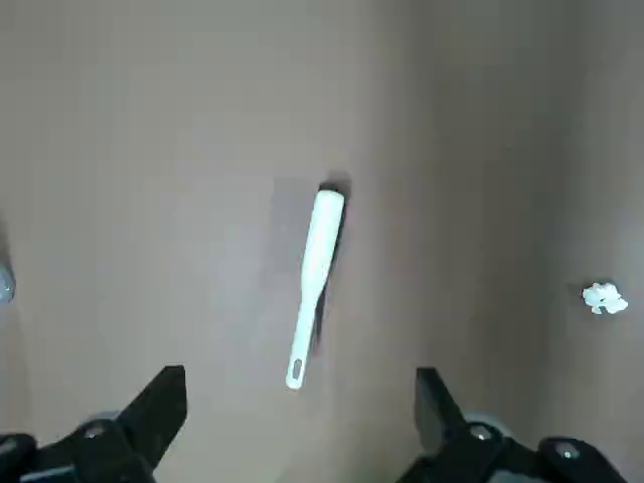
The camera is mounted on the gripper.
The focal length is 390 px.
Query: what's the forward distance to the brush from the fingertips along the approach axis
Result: 40.5 cm.
